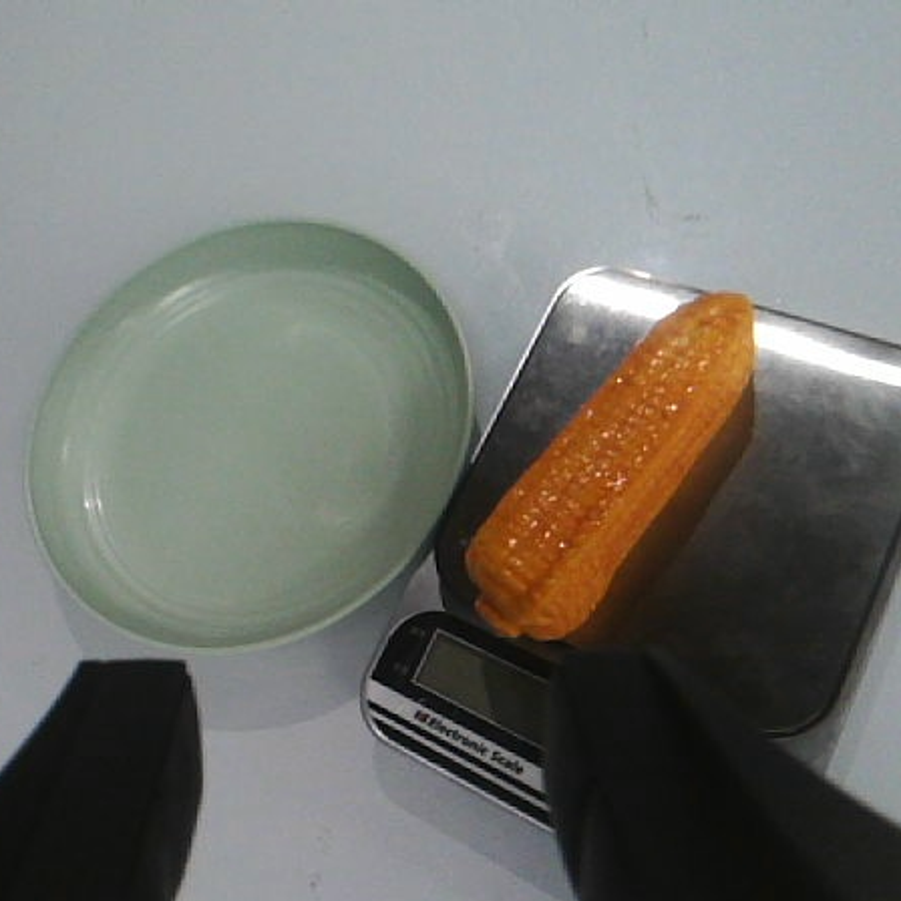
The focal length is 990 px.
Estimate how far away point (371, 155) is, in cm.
47.0
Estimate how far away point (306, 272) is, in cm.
44.1
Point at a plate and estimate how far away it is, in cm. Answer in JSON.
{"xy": [256, 421], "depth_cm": 42.7}
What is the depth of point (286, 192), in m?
0.48
